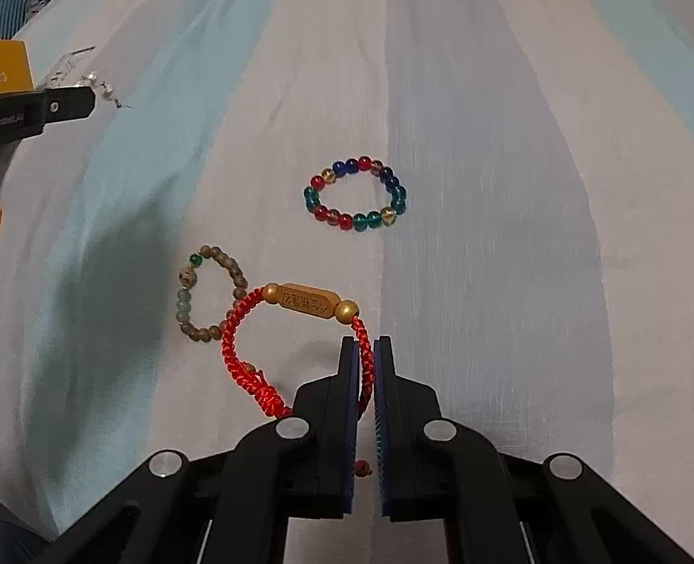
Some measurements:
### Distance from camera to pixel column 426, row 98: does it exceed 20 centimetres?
yes

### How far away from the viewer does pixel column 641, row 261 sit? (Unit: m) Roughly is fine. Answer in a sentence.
Relative to the camera, pixel column 641, row 261 sits at a depth of 0.23 metres.

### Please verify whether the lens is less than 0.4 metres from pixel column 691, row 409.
yes

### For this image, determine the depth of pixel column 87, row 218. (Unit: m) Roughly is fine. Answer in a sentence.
Pixel column 87, row 218 lies at roughly 0.31 metres from the camera.

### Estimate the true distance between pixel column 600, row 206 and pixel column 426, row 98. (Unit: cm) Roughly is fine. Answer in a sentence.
A straight line from pixel column 600, row 206 to pixel column 426, row 98 would be 17 centimetres long.

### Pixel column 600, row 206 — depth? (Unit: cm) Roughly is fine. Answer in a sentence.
Pixel column 600, row 206 is at a depth of 25 centimetres.

